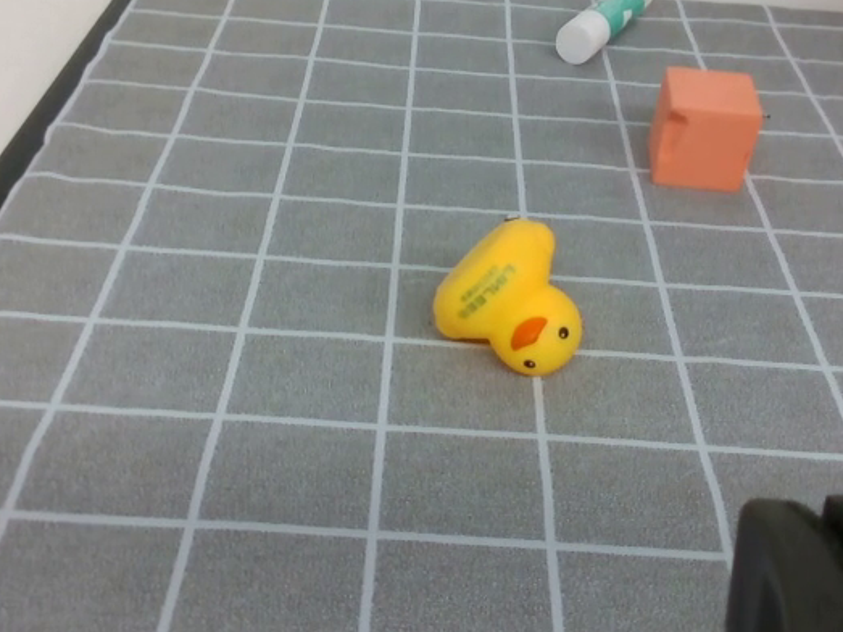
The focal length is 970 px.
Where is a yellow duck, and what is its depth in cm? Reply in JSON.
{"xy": [495, 299], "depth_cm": 30.2}
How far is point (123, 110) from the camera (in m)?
0.429
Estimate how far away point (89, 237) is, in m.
0.359
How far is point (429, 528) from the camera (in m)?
0.270
